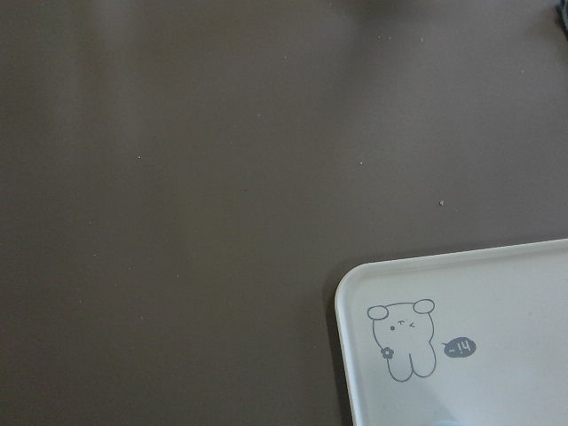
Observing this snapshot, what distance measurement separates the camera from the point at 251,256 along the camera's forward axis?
1.178 feet

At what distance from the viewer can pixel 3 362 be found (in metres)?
0.323

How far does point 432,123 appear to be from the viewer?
1.327 feet

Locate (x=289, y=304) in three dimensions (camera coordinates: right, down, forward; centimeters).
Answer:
(0.5, 7.6, 35.1)

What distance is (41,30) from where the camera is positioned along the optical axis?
39.8 centimetres

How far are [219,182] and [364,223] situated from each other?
0.136m

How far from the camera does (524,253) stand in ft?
1.234

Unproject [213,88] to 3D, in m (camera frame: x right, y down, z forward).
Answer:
(-0.068, -0.122, 0.396)

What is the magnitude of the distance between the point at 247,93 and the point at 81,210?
0.185 meters

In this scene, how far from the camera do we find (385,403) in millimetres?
336

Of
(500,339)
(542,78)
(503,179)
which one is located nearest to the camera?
(500,339)

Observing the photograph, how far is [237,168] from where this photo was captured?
0.378 metres

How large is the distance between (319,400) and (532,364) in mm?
187

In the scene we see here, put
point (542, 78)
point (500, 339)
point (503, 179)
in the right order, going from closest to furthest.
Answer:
point (500, 339), point (503, 179), point (542, 78)

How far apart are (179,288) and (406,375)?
0.203 meters

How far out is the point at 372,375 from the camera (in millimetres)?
340

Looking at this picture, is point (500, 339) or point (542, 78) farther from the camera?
point (542, 78)

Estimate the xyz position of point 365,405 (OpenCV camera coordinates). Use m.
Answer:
(0.065, 0.154, 0.334)

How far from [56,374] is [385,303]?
0.274 m

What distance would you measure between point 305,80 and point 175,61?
0.128 metres

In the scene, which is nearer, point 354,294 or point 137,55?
point 354,294

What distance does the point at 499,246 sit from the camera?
378mm

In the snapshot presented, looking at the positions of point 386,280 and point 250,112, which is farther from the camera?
point 250,112
